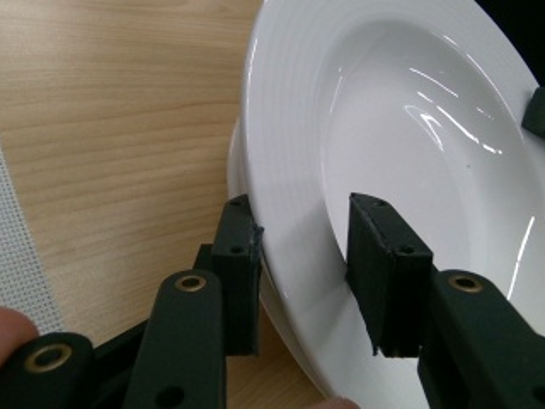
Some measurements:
Query: Which one is more in the foreground, the spot at pixel (230, 29) or the spot at pixel (380, 247)?
A: the spot at pixel (230, 29) B: the spot at pixel (380, 247)
Result: B
Query: What is the distance between the camera and the spot at pixel (2, 51)?
A: 76 millimetres B: 159 millimetres C: 37 millimetres D: 18 millimetres
Result: B
Query: Estimate the extra distance from the camera to the spot at pixel (223, 46) compared with the spot at pixel (62, 213).
A: 541 millimetres B: 54 millimetres C: 251 millimetres D: 116 millimetres
Result: D
Query: I'd like the distance from the camera to the spot at pixel (104, 171).
A: 362 millimetres B: 156 millimetres C: 237 millimetres D: 552 millimetres
Result: B
Query: Give me the depth of the spot at pixel (19, 304).
A: 115 millimetres B: 554 millimetres C: 253 millimetres
Result: A
Query: Estimate the real-world distance between the spot at pixel (2, 51) and the spot at pixel (380, 247).
A: 121 millimetres B: 179 millimetres
Result: B
Query: dist the spot at pixel (104, 171) to the spot at pixel (223, 46)?
A: 65 millimetres B: 303 millimetres C: 141 millimetres D: 30 millimetres
Result: C
